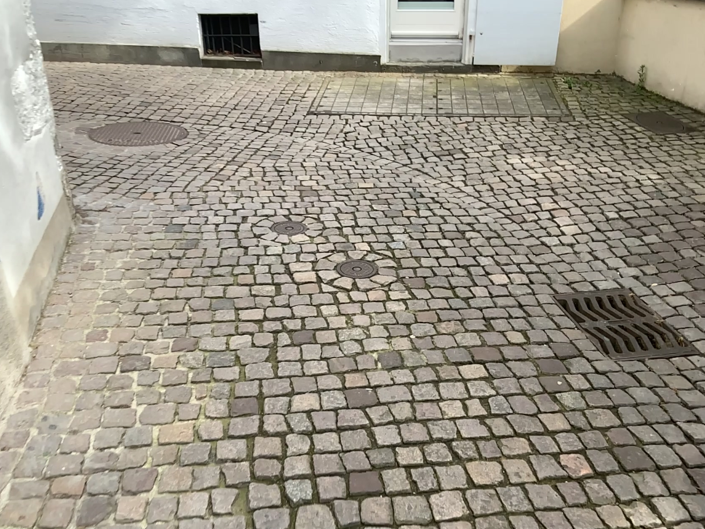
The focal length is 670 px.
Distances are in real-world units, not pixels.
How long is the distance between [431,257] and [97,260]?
5.26 ft

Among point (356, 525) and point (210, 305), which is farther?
point (210, 305)

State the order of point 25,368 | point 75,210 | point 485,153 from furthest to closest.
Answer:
point 485,153 → point 75,210 → point 25,368

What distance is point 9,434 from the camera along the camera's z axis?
81.9 inches

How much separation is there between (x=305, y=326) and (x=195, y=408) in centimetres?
64

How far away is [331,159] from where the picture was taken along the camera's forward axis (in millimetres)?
4680

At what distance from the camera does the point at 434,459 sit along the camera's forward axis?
2032 millimetres

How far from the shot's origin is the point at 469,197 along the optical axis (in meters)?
4.06

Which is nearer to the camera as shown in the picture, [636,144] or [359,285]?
[359,285]

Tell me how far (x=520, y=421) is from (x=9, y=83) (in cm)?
229

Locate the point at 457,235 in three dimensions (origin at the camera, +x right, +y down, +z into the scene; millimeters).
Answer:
(555, -154, 3573)

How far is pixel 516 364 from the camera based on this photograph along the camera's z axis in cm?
251

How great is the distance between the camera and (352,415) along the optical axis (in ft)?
7.26

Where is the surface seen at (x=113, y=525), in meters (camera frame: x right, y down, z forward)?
(-0.63, 0.69, 1.76)

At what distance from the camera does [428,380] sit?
2398 mm

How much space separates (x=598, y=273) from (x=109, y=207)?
2624 mm

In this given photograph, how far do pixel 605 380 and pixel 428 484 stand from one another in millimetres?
886

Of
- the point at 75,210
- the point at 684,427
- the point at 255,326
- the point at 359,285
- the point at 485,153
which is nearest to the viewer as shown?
the point at 684,427

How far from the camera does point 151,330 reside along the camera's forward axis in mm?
2665

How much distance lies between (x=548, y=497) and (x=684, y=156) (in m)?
3.54

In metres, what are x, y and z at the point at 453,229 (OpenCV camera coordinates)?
(0.55, -0.19, 3.65)

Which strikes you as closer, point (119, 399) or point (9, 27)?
point (119, 399)

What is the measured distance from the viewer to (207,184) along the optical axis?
13.7ft
